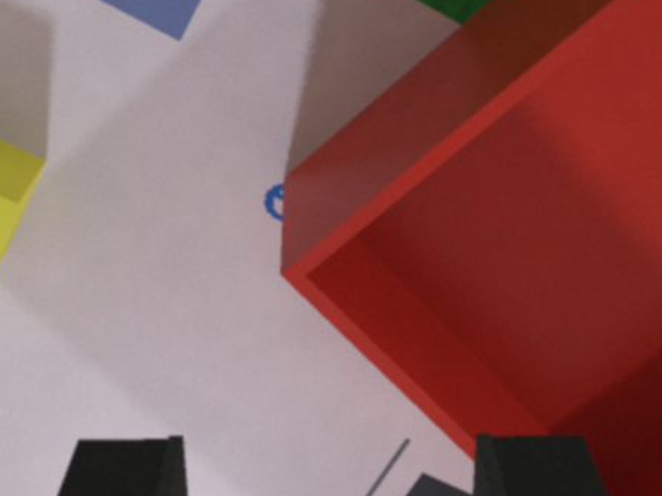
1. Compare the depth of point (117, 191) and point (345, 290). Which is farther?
point (117, 191)
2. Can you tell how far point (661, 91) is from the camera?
Looks like 26.1 cm.
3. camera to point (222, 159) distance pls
It's roughly 26.9 cm from the lens.
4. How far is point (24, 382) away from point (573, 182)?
Around 16.9 cm, point to point.
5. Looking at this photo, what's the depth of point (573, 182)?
That's 27.2 cm.
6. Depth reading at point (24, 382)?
The depth is 29.7 cm.
